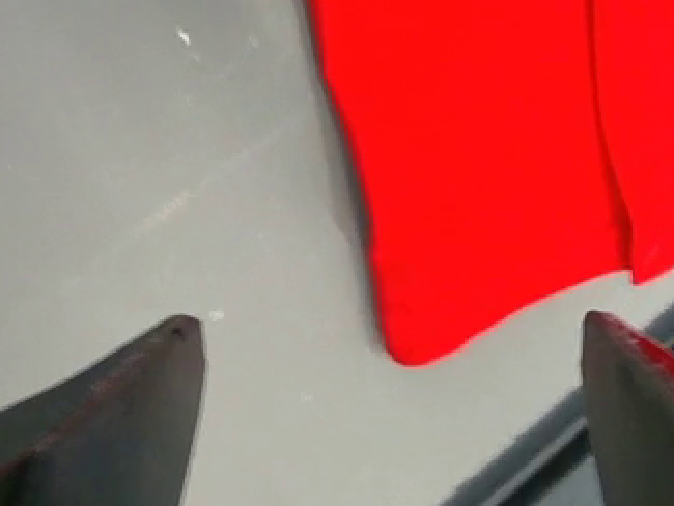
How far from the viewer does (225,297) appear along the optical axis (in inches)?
10.93

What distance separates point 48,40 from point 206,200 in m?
0.067

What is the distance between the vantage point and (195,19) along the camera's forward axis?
241 millimetres

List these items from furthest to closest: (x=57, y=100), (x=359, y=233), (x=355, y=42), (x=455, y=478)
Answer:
(x=455, y=478) > (x=359, y=233) > (x=355, y=42) > (x=57, y=100)

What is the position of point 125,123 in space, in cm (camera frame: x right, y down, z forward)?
(-6.3, -3.9, 24.4)

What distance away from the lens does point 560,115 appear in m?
0.299

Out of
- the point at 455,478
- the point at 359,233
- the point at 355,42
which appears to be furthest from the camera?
the point at 455,478

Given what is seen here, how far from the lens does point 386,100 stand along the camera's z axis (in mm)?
268

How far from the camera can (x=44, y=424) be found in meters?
0.095

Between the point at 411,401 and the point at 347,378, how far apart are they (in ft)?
0.109

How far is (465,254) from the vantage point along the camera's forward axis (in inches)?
11.77

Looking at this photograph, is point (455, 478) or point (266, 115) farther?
point (455, 478)

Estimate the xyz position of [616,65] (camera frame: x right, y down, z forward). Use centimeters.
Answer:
(10.6, -7.1, 29.9)

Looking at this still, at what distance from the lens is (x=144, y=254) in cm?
26.1

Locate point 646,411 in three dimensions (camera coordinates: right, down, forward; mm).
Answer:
(41, 21, 106)

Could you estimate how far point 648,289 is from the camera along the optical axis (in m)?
0.360

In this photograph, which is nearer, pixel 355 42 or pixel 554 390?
pixel 355 42

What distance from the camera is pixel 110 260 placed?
0.845 ft

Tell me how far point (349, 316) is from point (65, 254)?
0.337 ft

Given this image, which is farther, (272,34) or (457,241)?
(457,241)

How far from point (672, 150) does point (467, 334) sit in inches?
4.55

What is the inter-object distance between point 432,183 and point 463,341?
0.208ft

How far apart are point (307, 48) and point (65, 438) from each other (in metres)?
0.189
